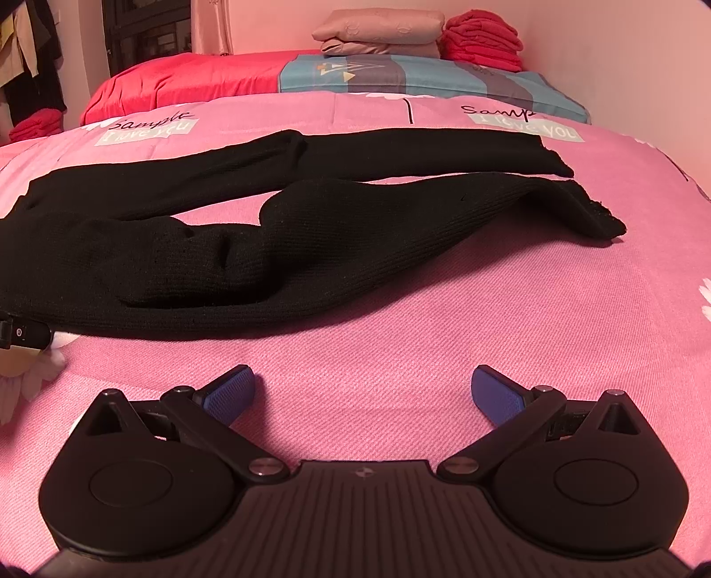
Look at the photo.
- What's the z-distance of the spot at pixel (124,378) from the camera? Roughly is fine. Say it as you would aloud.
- One hundred forty-two millimetres.
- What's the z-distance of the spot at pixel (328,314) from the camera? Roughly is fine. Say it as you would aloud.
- One hundred seventy-nine millimetres.
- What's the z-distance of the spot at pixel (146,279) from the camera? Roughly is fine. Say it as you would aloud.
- One hundred sixty-eight millimetres.
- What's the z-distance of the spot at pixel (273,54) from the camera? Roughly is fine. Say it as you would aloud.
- One thousand seventy-one millimetres.
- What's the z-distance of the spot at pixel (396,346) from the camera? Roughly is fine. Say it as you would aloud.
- One hundred sixty-five millimetres.
